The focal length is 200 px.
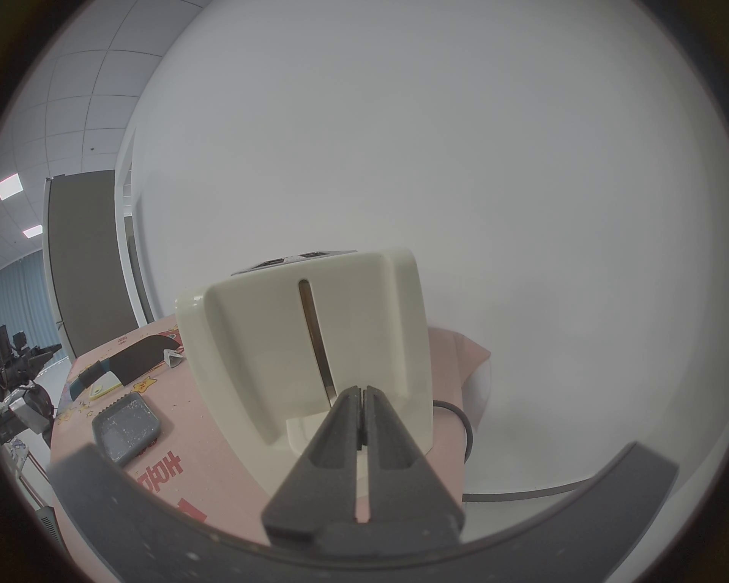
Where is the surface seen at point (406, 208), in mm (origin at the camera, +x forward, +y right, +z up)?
(296, 66, 130)

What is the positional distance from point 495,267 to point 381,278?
0.263 metres

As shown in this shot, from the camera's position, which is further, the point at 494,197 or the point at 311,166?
the point at 311,166

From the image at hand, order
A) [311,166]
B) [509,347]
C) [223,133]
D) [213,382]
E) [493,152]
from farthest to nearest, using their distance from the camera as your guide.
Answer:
[223,133]
[311,166]
[509,347]
[493,152]
[213,382]

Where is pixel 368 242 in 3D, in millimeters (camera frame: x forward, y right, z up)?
(336, 6, 83)

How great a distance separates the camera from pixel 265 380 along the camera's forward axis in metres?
0.074

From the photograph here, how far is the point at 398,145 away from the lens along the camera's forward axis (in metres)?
0.272

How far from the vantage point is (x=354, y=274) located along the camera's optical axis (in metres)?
0.085

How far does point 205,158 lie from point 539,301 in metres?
0.917

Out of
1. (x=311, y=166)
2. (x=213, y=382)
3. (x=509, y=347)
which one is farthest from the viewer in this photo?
(x=311, y=166)

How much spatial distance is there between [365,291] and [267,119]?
52.0cm

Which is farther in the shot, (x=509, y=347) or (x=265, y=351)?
(x=509, y=347)

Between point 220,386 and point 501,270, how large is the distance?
13.46 inches

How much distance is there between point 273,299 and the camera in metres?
0.072

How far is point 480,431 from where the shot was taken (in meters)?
0.348

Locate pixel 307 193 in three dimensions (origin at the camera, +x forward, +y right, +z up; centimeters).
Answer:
(35.4, -11.1, 18.9)

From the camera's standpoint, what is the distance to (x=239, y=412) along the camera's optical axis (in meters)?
0.069

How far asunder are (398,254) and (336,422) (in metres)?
0.075

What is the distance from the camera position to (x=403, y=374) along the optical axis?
99mm

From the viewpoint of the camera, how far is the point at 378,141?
11.07 inches

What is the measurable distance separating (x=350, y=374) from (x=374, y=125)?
372 mm

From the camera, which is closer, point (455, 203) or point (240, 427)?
point (240, 427)

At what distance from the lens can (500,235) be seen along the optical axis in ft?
0.825
